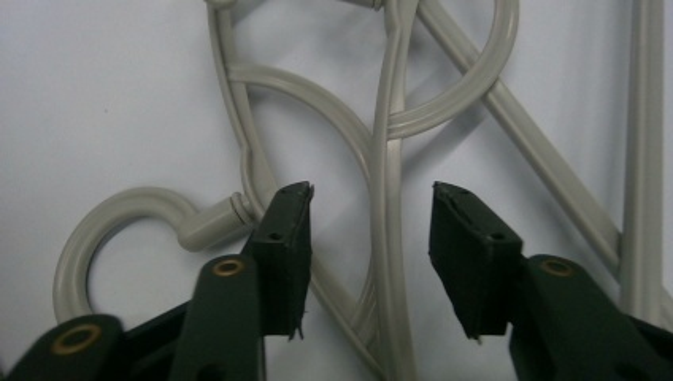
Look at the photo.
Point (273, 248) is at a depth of 0.072 m.
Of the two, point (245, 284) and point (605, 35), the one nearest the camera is point (245, 284).
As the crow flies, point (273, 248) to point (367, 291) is 0.059 m.
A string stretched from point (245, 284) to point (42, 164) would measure 0.145 m.
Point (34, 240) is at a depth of 0.140 m.
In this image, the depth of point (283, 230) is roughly 0.076 m.
